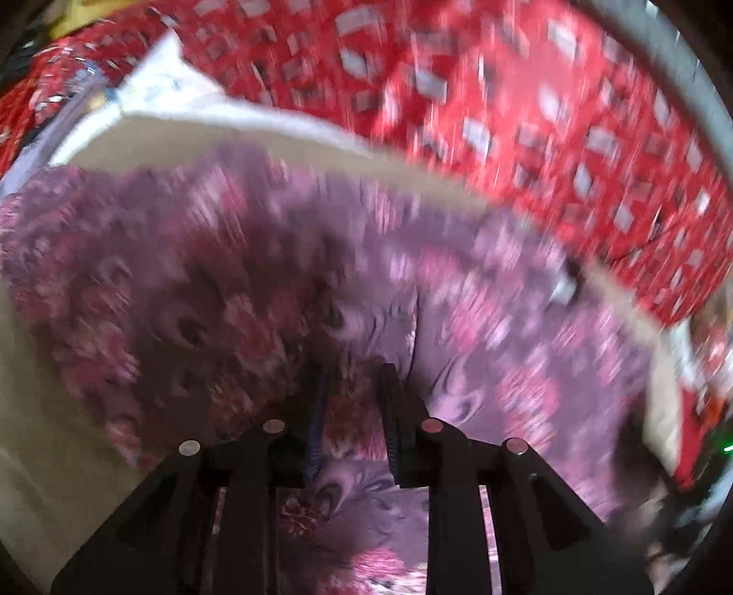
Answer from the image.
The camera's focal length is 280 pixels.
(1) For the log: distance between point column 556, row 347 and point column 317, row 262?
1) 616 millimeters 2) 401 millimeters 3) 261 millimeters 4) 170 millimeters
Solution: 4
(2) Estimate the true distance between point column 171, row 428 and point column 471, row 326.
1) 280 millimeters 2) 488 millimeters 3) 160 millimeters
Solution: 3
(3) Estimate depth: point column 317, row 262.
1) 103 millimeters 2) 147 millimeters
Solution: 2
